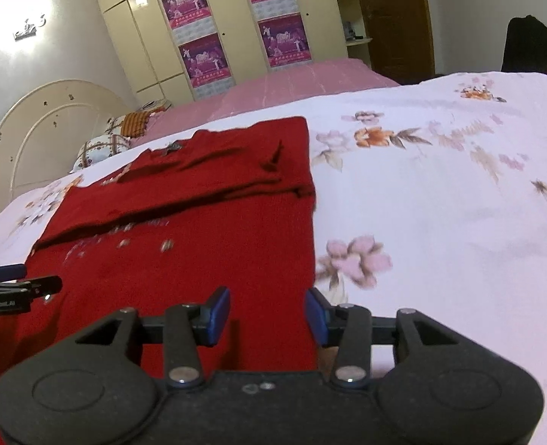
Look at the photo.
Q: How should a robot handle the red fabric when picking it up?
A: Pinch a folded edge gently and lift slowly so that it doesn't snag or pull up the sheet beneath.
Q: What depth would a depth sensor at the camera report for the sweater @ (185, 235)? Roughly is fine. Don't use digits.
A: Ten inches
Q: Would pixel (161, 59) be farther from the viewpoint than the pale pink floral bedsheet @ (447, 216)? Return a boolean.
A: True
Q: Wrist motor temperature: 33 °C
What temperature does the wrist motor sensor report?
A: 33 °C
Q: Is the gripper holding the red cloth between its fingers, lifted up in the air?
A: No, it's lying flat.
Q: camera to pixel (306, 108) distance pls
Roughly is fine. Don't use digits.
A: Seventeen inches
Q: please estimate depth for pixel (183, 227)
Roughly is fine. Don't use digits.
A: Ten inches
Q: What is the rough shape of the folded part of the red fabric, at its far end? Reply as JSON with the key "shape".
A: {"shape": "rectangular"}
